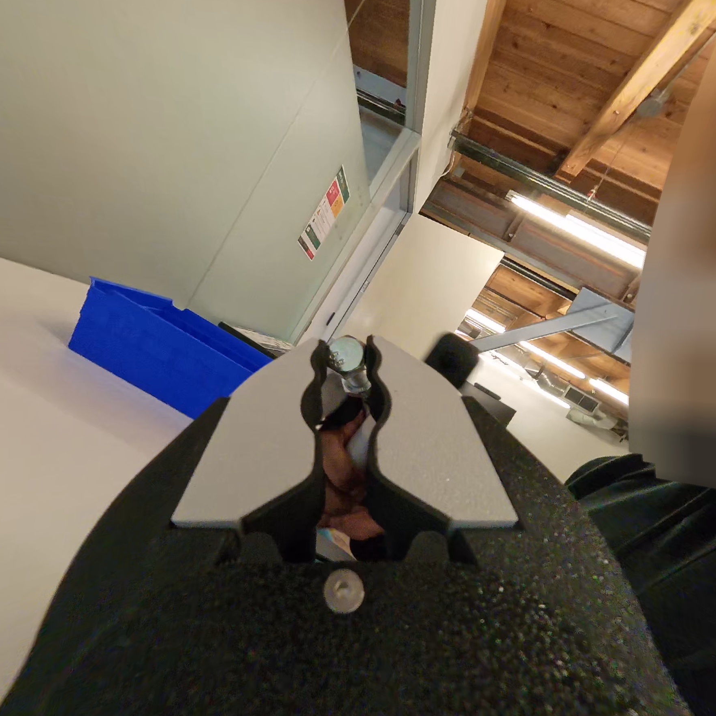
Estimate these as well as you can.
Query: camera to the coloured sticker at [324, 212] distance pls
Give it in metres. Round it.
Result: About 1.72 m from the camera.
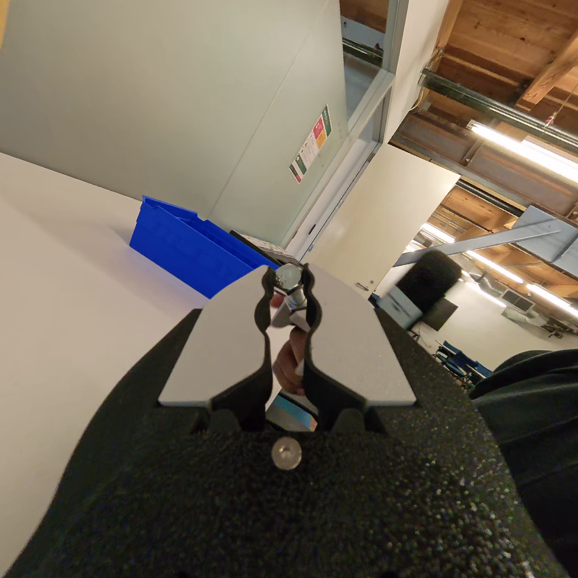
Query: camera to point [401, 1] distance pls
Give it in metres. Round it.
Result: About 1.44 m from the camera.
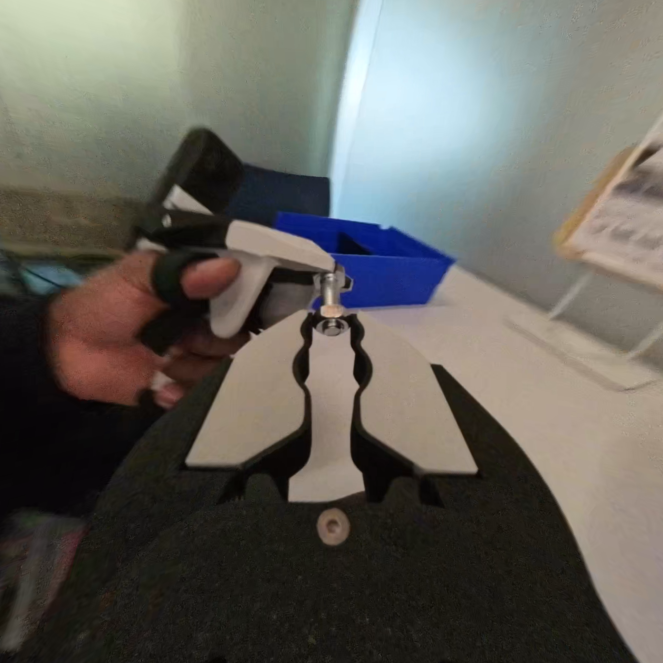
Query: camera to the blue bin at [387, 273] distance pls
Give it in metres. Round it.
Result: About 0.46 m from the camera.
